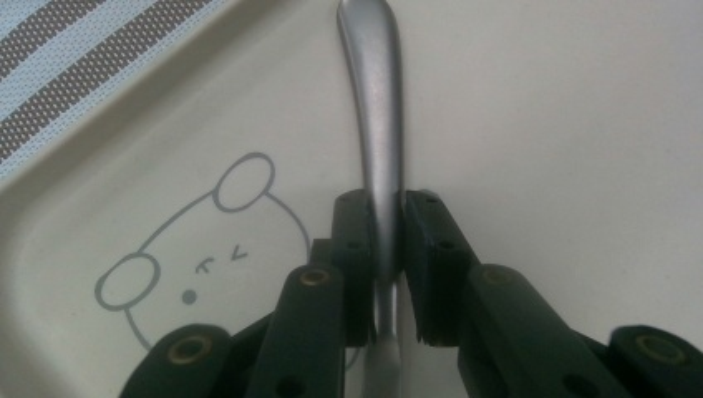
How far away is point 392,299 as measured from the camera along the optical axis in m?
0.093

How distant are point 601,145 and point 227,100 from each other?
124 millimetres

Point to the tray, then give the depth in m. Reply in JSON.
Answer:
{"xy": [538, 125], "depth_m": 0.118}

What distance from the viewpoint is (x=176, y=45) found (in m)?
0.108

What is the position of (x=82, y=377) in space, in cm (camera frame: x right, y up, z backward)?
(-8.3, -5.5, -10.9)

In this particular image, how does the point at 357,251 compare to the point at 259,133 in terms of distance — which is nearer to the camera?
the point at 357,251

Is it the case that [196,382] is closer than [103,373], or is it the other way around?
[196,382]

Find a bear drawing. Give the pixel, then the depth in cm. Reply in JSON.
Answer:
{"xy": [199, 256], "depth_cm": 11.3}

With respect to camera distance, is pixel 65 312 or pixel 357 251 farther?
pixel 65 312

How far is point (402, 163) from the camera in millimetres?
100

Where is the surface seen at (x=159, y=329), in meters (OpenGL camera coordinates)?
(-0.060, -0.040, -0.111)

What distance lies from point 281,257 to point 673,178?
13.2 centimetres

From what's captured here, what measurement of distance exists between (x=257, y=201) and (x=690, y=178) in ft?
0.470

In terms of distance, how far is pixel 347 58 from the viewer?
0.105 m

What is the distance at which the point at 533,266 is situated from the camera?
11.6 centimetres

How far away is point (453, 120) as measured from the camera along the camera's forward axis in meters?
0.118

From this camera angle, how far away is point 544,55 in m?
0.120

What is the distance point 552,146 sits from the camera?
11.8 cm

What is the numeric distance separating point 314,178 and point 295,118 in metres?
0.020
